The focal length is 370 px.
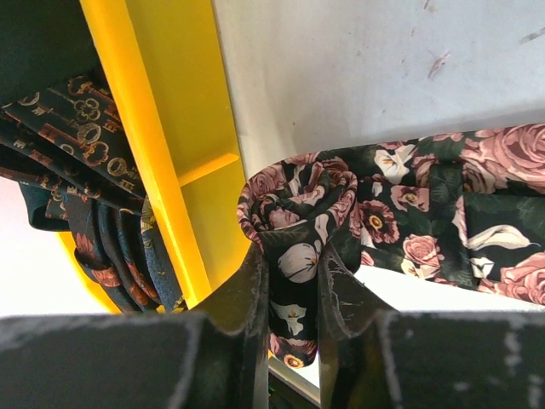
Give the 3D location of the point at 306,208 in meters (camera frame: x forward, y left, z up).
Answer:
(0.127, -0.012, -0.001)

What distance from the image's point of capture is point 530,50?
0.10 meters

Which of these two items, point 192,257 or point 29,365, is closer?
point 29,365

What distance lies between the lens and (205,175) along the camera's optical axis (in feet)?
0.61

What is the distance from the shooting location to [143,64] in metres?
0.15

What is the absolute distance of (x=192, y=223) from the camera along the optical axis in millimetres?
189

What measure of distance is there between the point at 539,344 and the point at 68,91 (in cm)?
19.5

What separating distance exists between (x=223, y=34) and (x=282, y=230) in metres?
0.12

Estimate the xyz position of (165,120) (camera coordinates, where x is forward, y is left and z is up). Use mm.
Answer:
(164, 46, 37)

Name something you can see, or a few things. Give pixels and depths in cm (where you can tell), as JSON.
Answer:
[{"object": "tie", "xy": [537, 213]}, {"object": "yellow bin", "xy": [171, 102], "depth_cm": 16.5}, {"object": "table", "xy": [418, 68], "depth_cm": 12.4}]

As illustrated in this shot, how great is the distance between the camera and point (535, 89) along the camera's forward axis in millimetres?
102

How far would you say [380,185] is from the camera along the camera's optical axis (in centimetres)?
14.8

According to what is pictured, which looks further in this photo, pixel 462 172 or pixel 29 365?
pixel 462 172

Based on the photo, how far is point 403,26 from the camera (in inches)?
4.77

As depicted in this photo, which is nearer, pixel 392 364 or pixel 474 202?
pixel 392 364

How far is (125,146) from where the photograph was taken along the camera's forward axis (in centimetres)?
17.4

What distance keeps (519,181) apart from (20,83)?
0.20m

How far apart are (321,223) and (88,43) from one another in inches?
5.33
